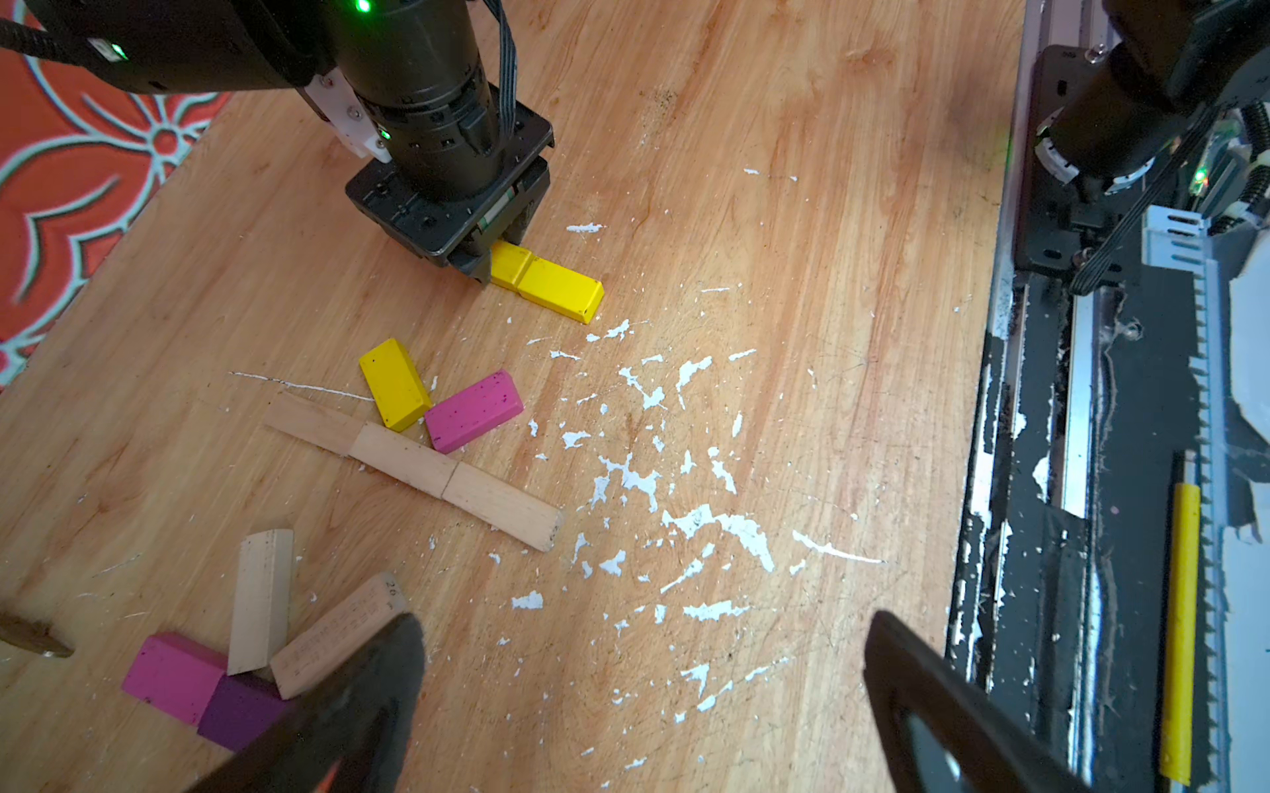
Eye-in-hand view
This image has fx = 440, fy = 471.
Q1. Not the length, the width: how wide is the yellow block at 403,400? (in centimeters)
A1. 3.4 centimeters

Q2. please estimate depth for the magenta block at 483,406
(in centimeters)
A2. 29.9 centimeters

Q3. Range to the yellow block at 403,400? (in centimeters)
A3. 30.8 centimeters

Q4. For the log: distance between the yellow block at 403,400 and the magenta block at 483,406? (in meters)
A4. 0.059 meters

